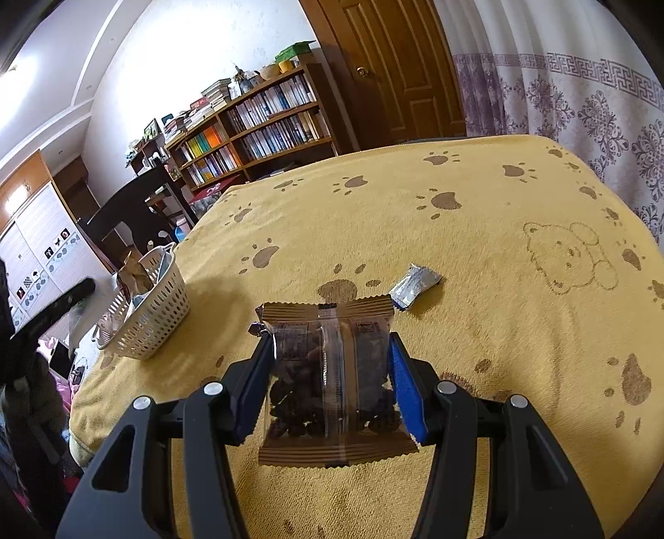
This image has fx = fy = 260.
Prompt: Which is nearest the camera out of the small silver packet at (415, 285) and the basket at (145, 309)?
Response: the small silver packet

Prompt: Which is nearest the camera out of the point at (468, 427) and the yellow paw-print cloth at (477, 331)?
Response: the point at (468, 427)

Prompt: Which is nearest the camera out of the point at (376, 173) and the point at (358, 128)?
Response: the point at (376, 173)

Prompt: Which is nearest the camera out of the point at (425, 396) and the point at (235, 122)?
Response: the point at (425, 396)

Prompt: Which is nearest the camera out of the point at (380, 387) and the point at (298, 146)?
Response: the point at (380, 387)

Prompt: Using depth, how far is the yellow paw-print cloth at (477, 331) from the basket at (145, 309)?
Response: 320 millimeters

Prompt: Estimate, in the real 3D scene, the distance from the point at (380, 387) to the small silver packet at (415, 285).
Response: 118 millimeters

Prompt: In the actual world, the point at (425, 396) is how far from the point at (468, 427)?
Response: 18 millimeters

